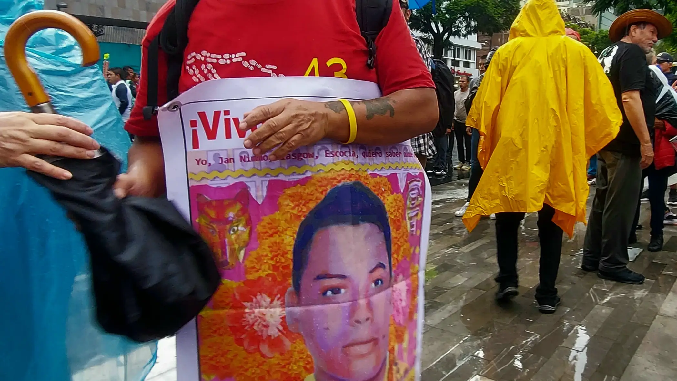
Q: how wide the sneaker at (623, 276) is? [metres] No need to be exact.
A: Approximately 0.09 metres.
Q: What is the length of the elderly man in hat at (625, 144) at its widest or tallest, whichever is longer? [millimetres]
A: 1674 millimetres or so.
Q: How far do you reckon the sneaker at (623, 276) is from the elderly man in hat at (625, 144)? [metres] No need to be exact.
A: Looks like 0.83 metres.
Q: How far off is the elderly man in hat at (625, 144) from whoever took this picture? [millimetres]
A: Looks like 4677 millimetres.
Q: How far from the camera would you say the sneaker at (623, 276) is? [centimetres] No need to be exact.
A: I'd estimate 478 centimetres.
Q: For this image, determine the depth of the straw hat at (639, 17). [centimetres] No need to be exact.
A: 472 centimetres.
